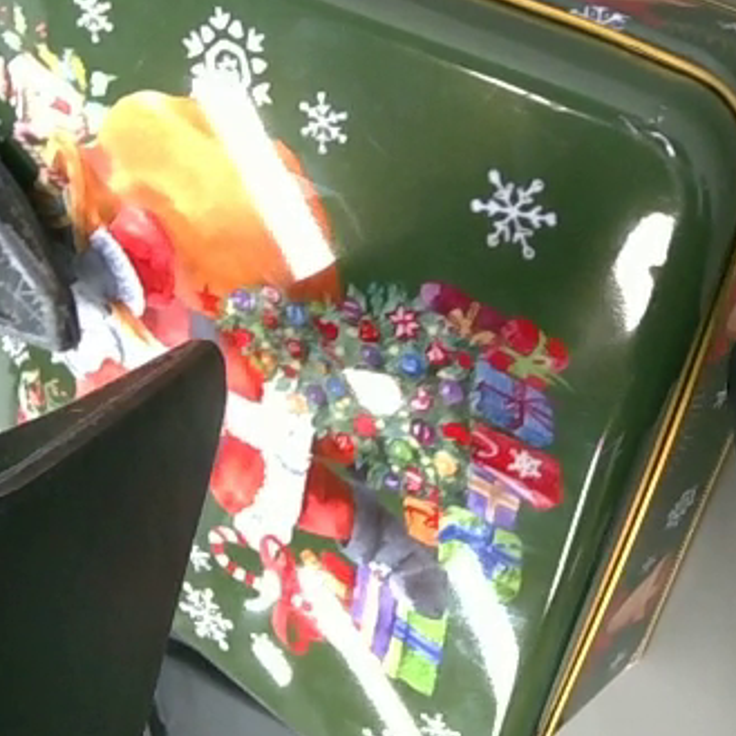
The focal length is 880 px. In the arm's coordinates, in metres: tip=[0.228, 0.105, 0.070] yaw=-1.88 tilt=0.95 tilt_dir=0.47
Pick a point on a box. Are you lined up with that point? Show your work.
Box: at (475, 184)
Going straight down, the gripper lands at: (474, 356)
Error right in the image ≈ 0.016 m
Error up in the image ≈ 0.035 m
Image right, in the arm's axes = (cos(yaw), sin(yaw)) = (cos(-1.88), sin(-1.88)) = (-0.304, -0.953)
Image up, in the arm's axes = (-sin(yaw), cos(yaw)) = (0.953, -0.304)
Move = error right · image right + error up · image up = 0.016 · (-0.304, -0.953) + 0.035 · (0.953, -0.304) = (0.028, -0.026) m
Goal = tip + move = (0.228, 0.105) + (0.028, -0.026) = (0.256, 0.079) m
Length of the move = √(0.028² + (-0.026)²) = 0.038 m
Lined up (within 0.02 m)? 0.038 ≥ 0.02, so no
